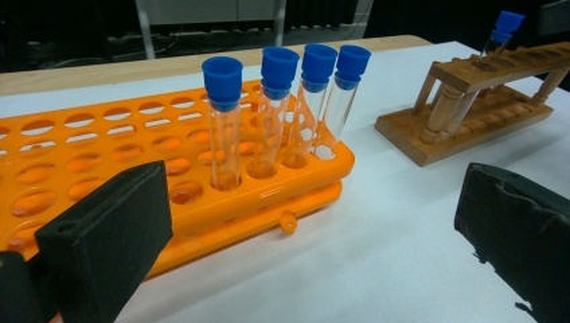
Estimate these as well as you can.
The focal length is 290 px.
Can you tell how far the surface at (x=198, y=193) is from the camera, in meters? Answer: 0.162 m.
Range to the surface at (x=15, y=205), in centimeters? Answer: 14.2 cm.
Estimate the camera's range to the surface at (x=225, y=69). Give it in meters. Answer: 0.122 m.
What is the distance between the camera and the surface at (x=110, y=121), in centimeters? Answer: 19.6 cm.
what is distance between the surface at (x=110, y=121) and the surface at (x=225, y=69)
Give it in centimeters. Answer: 11.8 cm.
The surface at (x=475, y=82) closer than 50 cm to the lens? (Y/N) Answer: Y.
